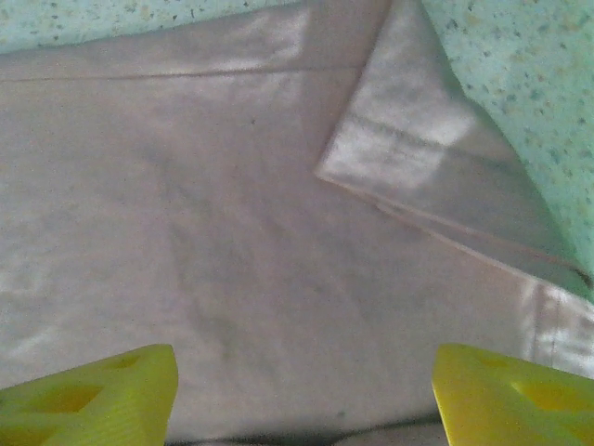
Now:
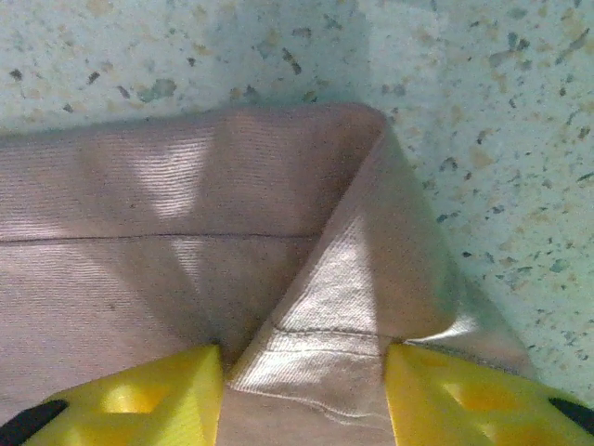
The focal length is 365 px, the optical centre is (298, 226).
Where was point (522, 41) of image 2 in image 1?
out of view
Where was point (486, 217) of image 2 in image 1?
[479, 58]
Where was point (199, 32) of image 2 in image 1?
out of view
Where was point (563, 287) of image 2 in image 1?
[541, 110]
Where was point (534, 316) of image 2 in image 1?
[523, 134]
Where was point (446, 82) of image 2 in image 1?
out of view
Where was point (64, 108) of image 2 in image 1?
[244, 3]
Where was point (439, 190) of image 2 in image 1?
[446, 40]
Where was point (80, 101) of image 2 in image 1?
out of view
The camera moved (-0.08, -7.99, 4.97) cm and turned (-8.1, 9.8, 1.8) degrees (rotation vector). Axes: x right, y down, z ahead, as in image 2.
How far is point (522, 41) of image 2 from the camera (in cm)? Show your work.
Match in image 1: out of view, so can't triangulate
Depth by eye ≈ 6.7 cm
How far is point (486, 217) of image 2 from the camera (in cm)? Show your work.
Match in image 1: (479, 58)
Lens distortion: small
With the camera's turn undone = (479, 58) rotated by (8.1, -9.8, -1.8) degrees = (411, 0)
Parallax in y = 0 − 217 = -217 px
Pixels from centre = 0 − 226 = -226 px
Depth = (focal length × move down − pixels from centre × move ahead) ÷ parallax = (365 × (-7.99) − (-226) × 4.97) ÷ (-217) = (-2916.35 − (-1123.22)) ÷ (-217) = -1793.13 ÷ (-217) = 8.3 cm
